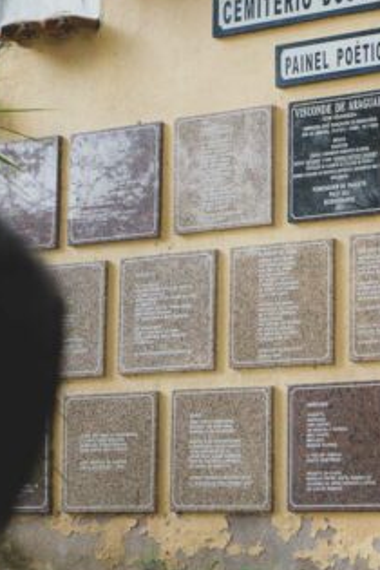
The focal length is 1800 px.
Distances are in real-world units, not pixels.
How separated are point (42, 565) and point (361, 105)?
2.31 metres

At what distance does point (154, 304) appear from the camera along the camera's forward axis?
728 cm

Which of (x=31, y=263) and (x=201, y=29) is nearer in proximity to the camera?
(x=31, y=263)

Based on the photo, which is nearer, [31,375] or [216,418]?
[31,375]

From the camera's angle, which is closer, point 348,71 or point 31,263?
point 31,263

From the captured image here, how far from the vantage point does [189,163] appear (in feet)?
23.8

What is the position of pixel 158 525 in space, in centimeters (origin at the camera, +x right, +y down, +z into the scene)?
(-12, 95, 713)

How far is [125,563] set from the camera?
718cm

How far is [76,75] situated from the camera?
7.68 metres

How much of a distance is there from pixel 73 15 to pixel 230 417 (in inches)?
74.4

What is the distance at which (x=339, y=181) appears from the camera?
6.78 metres

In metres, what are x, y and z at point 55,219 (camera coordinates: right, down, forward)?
(-0.57, -0.28, 7.66)

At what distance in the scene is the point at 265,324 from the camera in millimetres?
6927

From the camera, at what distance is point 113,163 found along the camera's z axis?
24.6 ft

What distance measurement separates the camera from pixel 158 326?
725 centimetres

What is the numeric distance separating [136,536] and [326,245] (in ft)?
4.66

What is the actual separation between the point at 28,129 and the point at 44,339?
670cm

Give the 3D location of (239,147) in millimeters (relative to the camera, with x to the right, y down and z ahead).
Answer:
(197, -545, 7107)

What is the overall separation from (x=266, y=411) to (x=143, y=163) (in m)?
1.21

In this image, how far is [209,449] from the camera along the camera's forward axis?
7.02 meters

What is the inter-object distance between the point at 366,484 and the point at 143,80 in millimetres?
2007
